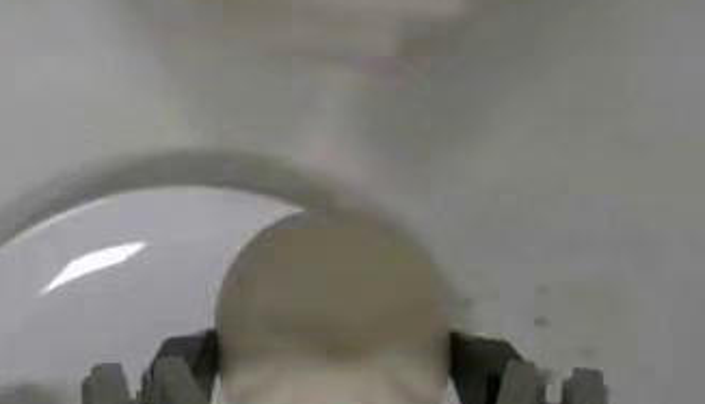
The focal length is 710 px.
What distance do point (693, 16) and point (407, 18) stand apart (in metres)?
0.315

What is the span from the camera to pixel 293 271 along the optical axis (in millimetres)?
227

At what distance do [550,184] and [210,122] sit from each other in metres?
0.202

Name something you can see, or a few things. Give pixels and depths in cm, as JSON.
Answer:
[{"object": "round cream bun", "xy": [329, 303], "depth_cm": 22.5}]

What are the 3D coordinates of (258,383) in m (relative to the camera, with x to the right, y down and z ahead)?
(-0.029, 0.055, 0.216)

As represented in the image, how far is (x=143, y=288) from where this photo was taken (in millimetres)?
371

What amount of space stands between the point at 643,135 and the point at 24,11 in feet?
1.220

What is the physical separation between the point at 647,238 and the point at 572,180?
5.7 cm

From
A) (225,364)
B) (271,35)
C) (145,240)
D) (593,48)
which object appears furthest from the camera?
(593,48)

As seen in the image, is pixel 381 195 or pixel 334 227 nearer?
pixel 334 227

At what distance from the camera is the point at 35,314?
0.357 metres

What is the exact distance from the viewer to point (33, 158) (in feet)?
1.229

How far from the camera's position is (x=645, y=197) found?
0.437 metres

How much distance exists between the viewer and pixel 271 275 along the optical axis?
227mm

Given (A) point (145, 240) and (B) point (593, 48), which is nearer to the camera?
(A) point (145, 240)

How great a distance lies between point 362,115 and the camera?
0.412 metres

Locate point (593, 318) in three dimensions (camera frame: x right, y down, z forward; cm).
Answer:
(13.8, 6.7, 42.2)

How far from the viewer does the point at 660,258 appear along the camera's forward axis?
433mm
